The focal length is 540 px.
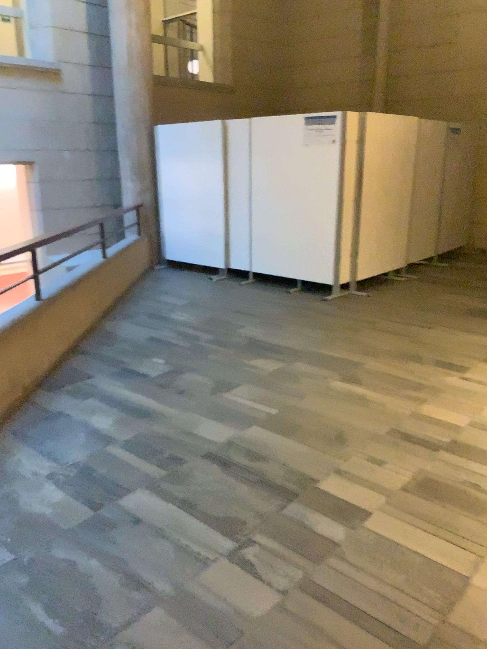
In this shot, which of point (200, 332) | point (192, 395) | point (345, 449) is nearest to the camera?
point (345, 449)

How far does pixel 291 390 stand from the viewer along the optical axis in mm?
3559

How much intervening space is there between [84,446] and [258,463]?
0.94 m

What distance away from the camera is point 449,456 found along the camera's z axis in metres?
2.77

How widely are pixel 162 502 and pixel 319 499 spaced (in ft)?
2.29

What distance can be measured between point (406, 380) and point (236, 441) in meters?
1.41

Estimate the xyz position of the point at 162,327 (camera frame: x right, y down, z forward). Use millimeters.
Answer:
(-721, 87, 4883)

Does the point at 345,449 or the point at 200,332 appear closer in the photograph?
the point at 345,449

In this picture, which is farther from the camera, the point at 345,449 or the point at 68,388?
the point at 68,388

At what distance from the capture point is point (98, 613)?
5.93 feet

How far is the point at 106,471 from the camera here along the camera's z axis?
2.64 metres

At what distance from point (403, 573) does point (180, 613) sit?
820 millimetres

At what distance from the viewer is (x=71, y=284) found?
4.52 meters

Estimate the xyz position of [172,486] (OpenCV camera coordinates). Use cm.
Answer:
(-32, 78, 251)

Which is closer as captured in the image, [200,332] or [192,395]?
[192,395]

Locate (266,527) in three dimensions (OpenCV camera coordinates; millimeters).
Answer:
(98, 863, 2229)

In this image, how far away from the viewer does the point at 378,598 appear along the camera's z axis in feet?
6.15

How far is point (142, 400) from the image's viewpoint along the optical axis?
3439mm

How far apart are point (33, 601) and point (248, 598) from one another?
0.74 metres

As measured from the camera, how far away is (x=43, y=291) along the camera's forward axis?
13.1 ft

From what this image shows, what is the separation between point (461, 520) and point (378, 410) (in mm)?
1017

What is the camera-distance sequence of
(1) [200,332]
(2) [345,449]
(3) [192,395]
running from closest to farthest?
1. (2) [345,449]
2. (3) [192,395]
3. (1) [200,332]

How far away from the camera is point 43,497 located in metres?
2.45
